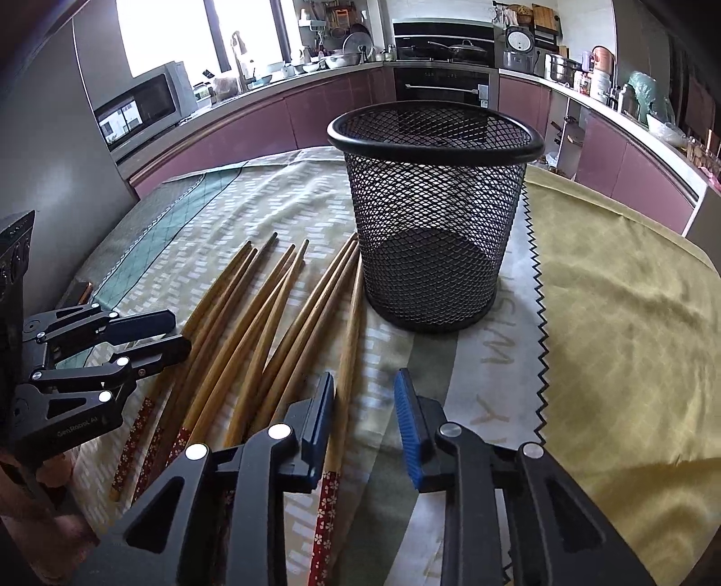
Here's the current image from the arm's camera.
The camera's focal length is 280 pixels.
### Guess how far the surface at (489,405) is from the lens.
11.3 cm

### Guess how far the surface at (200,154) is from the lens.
60.7 cm

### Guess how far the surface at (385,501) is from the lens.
9.5 cm

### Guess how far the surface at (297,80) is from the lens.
85.9 cm

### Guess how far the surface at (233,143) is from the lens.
70.6 cm

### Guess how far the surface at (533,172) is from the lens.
22.3 cm

